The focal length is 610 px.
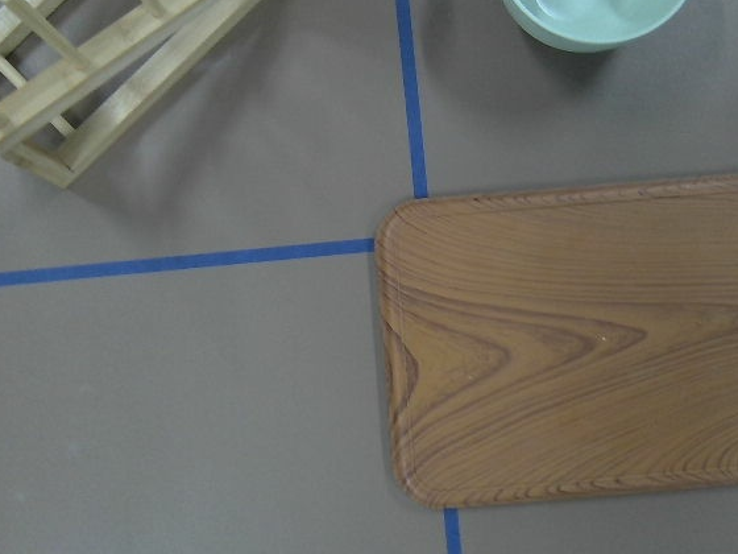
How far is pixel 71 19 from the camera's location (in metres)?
0.447

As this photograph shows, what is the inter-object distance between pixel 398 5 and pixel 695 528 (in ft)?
1.396

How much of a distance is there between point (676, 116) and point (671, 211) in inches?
2.87

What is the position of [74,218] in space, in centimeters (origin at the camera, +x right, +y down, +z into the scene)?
(-21.0, -4.2, 43.6)

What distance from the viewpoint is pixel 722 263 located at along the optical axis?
1.396ft

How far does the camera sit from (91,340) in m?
0.430

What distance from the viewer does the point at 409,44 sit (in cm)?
44.7

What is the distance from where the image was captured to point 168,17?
0.378 metres

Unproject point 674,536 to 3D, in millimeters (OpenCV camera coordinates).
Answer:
(213, 181, 423)

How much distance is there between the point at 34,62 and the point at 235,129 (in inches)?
6.05

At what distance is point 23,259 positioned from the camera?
0.434m

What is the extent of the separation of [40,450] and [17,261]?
0.440 ft

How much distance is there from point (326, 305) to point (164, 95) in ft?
0.624

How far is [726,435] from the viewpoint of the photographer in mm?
417

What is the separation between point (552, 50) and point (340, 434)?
1.028 feet

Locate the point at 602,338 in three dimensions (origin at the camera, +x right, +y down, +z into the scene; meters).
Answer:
(0.160, 0.042, 0.420)

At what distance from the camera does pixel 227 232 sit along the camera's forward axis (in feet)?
1.432

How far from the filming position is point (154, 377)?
1.406 ft
